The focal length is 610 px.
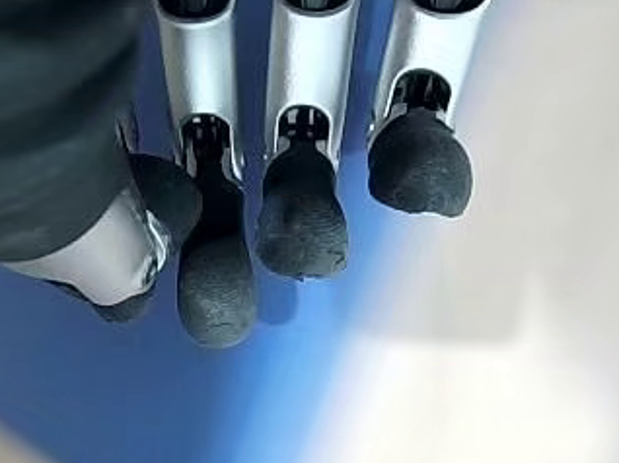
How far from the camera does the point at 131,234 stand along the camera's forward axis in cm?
9.0

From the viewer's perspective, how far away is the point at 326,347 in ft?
0.46

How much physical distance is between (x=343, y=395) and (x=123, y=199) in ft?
0.45

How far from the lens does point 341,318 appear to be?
14.4cm

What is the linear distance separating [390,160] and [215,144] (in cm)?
3.8

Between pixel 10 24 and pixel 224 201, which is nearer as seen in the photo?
pixel 10 24

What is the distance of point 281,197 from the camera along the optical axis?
129 mm

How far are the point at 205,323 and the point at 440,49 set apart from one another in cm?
7.3

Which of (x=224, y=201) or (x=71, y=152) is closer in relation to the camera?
(x=71, y=152)

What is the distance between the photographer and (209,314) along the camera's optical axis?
123mm

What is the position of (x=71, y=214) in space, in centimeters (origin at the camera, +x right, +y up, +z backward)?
(-2.9, 0.2, -7.1)

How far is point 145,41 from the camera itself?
0.15m

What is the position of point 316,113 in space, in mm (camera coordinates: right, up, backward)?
(1, 27, -143)

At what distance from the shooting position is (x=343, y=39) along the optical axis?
0.445 ft

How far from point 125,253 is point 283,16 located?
6.3cm

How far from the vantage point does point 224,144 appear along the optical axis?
0.461 feet

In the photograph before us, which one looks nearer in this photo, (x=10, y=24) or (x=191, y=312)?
(x=10, y=24)
